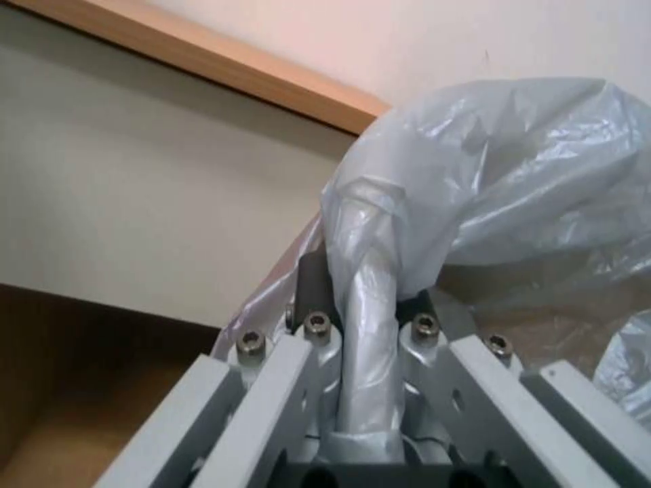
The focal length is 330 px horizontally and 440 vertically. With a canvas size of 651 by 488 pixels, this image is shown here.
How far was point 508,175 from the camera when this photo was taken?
5.07 inches

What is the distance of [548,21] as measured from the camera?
519 millimetres

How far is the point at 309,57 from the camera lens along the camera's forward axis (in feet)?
1.605

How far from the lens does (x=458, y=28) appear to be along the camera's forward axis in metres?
0.506

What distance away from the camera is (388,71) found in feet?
1.668

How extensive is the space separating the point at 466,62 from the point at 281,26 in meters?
0.291

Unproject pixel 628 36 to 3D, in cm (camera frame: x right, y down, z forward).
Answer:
(50.2, -25.9, 54.0)

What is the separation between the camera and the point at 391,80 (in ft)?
1.682

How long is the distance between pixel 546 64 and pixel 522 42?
0.053m

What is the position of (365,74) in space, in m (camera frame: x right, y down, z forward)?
(0.061, -0.196, 0.505)

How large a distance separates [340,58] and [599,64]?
441mm

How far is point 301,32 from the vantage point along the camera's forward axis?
0.480 meters

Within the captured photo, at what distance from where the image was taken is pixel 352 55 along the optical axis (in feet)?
1.630

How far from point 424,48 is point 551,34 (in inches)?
8.47

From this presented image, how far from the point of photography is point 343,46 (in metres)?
0.492

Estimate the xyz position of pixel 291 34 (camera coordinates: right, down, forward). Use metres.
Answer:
(-0.050, -0.229, 0.479)
